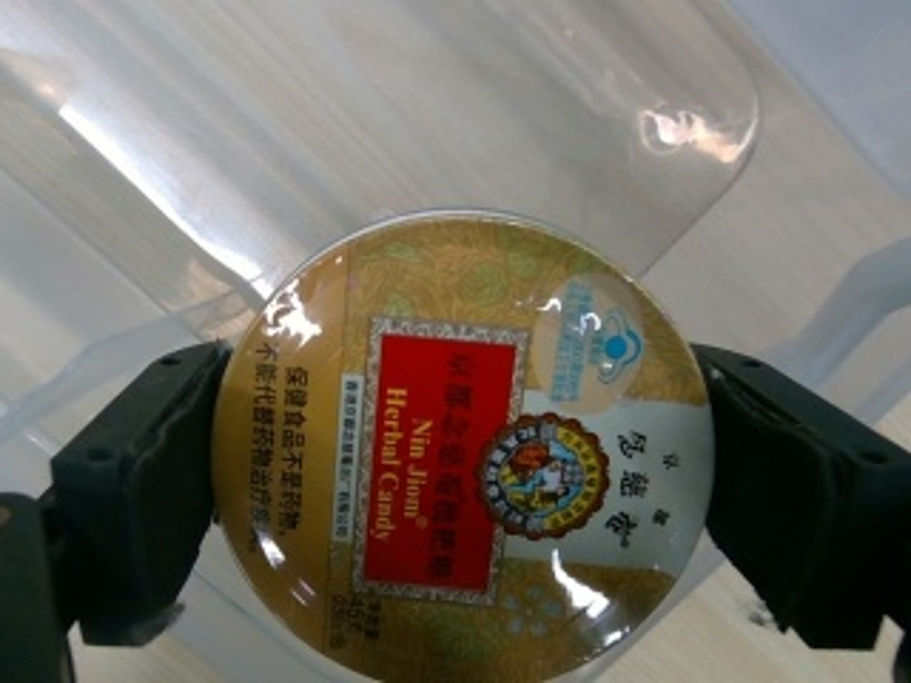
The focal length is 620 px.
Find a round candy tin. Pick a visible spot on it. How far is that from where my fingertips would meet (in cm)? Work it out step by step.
Where the fingertips would meet: pixel (446, 377), depth ≈ 11.2 cm
Round candy tin: pixel (462, 428), depth ≈ 6.9 cm
Ahead = object depth - fingertip depth = 6.9 - 11.2 = -4.3 cm
Right of the fingertips ≈ -0.2 cm
Down from the fingertips ≈ 0.3 cm
Straight-line distance = sqrt(ahead^2 + right^2 + down^2) = sqrt((-4.3)^2 + (-0.2)^2 + 0.3^2) = 4.3 cm
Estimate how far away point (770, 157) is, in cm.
19.1
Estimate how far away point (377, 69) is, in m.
0.184
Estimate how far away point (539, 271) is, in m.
0.067
